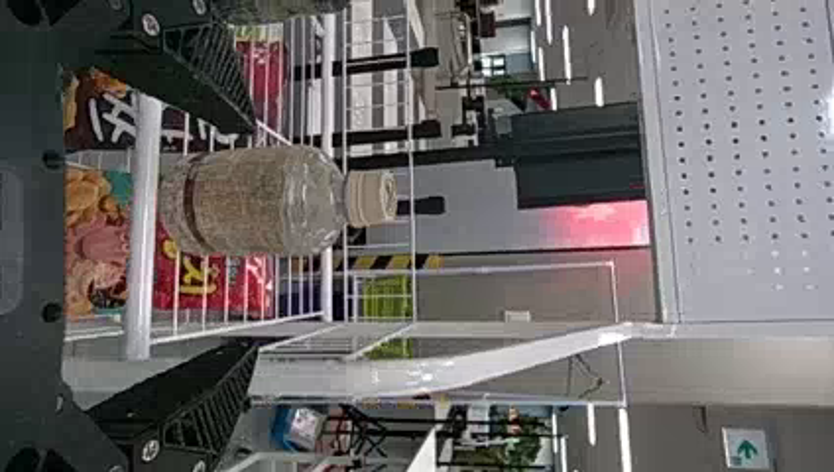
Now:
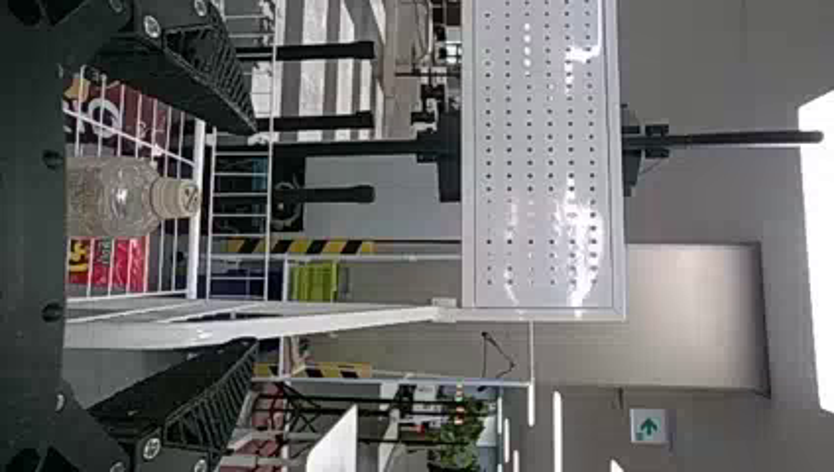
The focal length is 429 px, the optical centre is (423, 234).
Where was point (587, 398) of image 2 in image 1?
[664, 416]
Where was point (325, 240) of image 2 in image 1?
[390, 256]
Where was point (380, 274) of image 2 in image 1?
[447, 288]
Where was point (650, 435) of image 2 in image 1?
[749, 460]
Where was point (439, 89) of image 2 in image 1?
[478, 101]
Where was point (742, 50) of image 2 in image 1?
out of view
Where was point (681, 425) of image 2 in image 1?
[787, 449]
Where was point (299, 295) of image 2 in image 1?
[370, 313]
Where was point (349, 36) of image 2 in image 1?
[392, 50]
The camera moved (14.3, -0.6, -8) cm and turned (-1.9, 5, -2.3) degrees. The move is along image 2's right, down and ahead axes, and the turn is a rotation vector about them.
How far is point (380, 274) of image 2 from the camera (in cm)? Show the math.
Match in image 1: (447, 288)
Lens distortion: small
Corrected for the turn = (447, 288) rotated by (1.9, -5, 2.3) degrees = (408, 274)
Disparity in x = 408 - 380 = 28 px
Pixels from centre = 408 - 423 = -15 px
Depth = (focal length * move right - pixels from centre * move ahead) / disparity = (429 * 14.3 - (-15) * (-8)) / 28 = (6134.7 - 120) / 28 = 6014.7 / 28 = 214.8 cm
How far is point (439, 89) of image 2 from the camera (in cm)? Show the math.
Match in image 1: (478, 101)
Lens distortion: small
Corrected for the turn = (478, 101) rotated by (1.9, -5, 2.3) degrees = (446, 88)
Disparity in x = 446 - 439 = 7 px, too small to triangulate
Depth by eye ~ 868.5 cm
